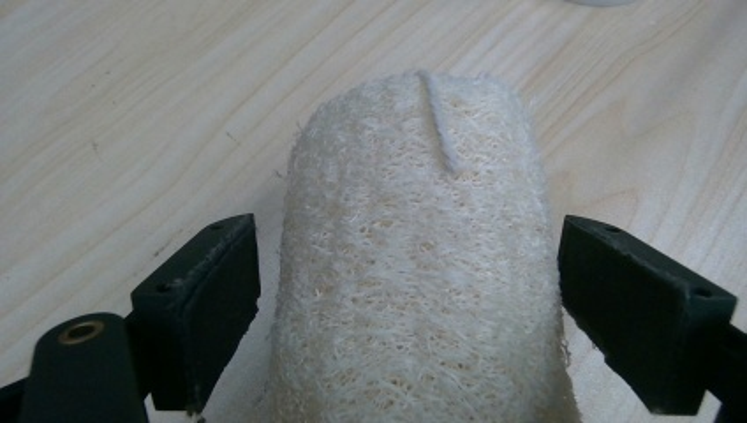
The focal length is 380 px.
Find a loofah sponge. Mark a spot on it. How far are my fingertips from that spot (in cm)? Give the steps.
Where the fingertips would meet: pixel (406, 237), depth: about 11.4 cm
Loofah sponge: pixel (418, 332), depth: about 6.3 cm
Forward = object depth - fingertip depth = 6.3 - 11.4 = -5.1 cm
Right of the fingertips: about -0.2 cm
Down from the fingertips: about 1.2 cm
Total distance = sqrt(forward^2 + right^2 + down^2) = sqrt((-5.1)^2 + (-0.2)^2 + 1.2^2) = 5.2 cm
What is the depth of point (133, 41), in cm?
16.2
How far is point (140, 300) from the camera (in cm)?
6.2
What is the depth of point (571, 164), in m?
0.137
